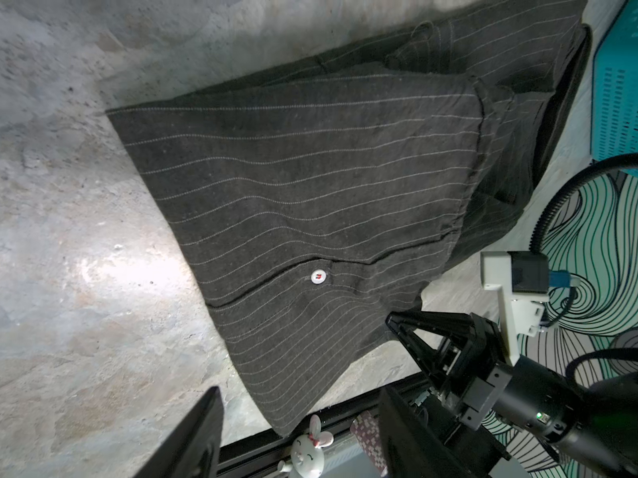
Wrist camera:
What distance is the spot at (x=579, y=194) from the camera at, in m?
0.67

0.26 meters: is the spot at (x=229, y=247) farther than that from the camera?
no

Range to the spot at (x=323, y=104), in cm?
14

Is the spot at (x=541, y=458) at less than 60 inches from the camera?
yes

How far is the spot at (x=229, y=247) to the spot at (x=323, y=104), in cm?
9

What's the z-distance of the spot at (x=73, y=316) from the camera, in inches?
5

